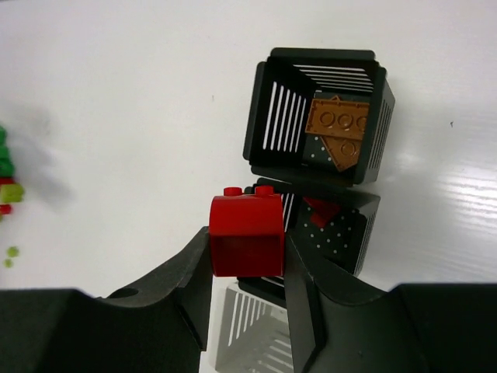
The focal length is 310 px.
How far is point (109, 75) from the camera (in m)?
0.445
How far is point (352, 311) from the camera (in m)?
0.047
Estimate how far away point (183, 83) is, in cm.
37.8
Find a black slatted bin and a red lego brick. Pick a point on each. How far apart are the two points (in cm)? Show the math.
Black slatted bin: pixel (296, 75), depth ≈ 23.8 cm
Red lego brick: pixel (245, 221), depth ≈ 13.3 cm
Difference in the image plane ≈ 11.0 cm
Depth difference = 23.8 - 13.3 = 10.5 cm
Distance = √(difference in the image plane² + depth difference²) = √(11.0² + 10.5²) = 15.2 cm
